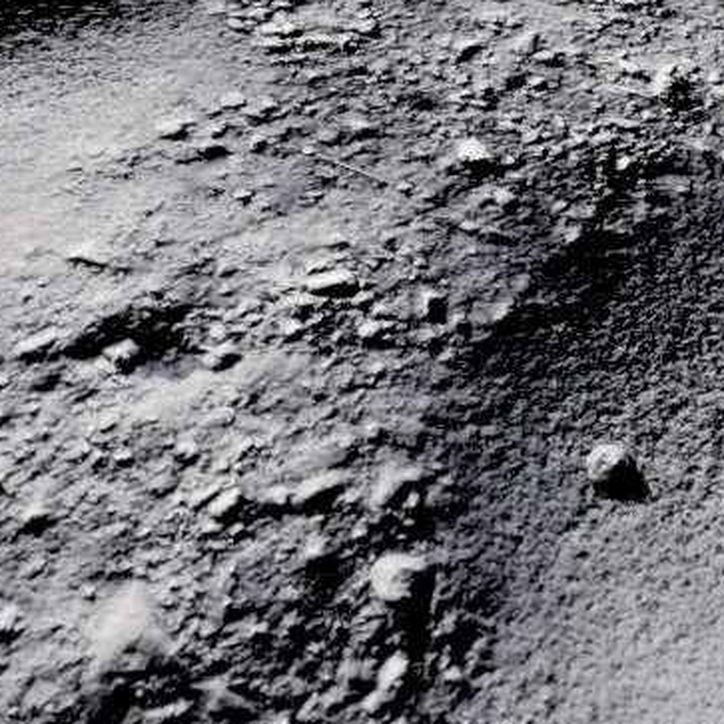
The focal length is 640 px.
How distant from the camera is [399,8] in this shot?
126cm

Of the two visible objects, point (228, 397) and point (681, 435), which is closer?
point (228, 397)

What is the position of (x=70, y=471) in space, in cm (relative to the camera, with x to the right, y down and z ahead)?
(-31, 12, 69)

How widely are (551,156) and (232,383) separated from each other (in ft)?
2.31

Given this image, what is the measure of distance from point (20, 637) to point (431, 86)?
3.39 ft

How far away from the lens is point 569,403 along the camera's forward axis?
2.78ft

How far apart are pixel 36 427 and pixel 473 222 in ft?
2.19

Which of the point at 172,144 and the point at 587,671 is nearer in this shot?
the point at 587,671

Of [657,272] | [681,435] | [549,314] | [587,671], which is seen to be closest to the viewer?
[587,671]

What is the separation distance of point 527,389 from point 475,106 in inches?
22.8

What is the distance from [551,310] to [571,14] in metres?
0.84

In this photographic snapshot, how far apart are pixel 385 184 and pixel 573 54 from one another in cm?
60

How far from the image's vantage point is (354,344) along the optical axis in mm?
837

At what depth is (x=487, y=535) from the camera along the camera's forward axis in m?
0.74

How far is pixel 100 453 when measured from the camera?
0.71m

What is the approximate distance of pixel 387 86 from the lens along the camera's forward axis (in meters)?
1.13

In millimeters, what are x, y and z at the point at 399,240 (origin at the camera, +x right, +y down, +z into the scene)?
(57, -182, 943)

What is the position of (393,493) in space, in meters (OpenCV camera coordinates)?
(0.04, 0.15, 0.74)

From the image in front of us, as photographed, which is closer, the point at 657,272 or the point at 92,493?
the point at 92,493

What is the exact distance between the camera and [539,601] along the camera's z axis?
71 centimetres

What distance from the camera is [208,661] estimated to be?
63 centimetres

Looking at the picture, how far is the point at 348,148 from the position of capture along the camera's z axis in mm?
1025

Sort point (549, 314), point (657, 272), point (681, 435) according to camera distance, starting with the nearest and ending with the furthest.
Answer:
1. point (681, 435)
2. point (549, 314)
3. point (657, 272)
